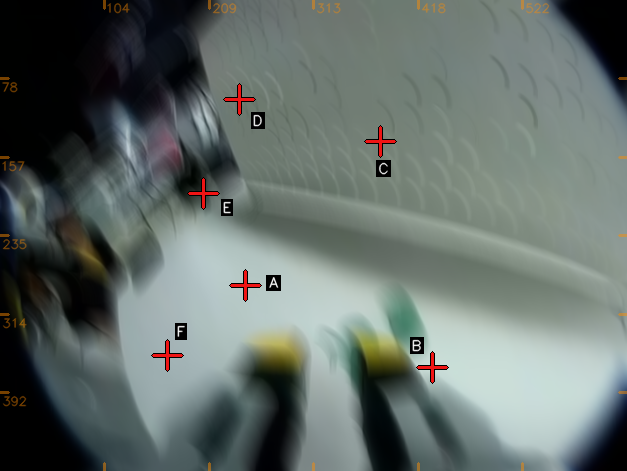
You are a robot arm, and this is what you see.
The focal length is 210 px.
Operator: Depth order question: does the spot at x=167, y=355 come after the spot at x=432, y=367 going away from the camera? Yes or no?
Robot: Yes
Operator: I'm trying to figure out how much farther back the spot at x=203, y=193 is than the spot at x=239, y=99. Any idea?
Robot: 0.47 m
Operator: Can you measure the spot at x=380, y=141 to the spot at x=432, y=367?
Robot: 0.20 m
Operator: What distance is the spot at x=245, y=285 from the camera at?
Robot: 0.22 m
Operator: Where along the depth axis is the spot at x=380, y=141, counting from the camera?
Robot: 0.18 m
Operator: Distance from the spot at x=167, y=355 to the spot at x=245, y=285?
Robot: 0.13 m
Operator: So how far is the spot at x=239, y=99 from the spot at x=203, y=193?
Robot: 0.59 m
